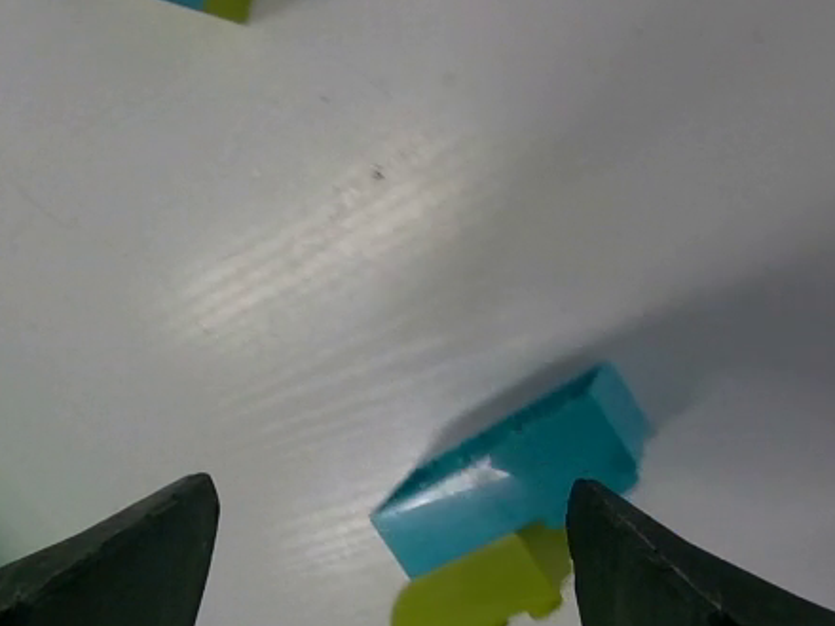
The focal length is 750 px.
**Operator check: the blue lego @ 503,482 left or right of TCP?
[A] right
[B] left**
[A]

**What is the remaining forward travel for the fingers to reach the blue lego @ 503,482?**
0.9 cm

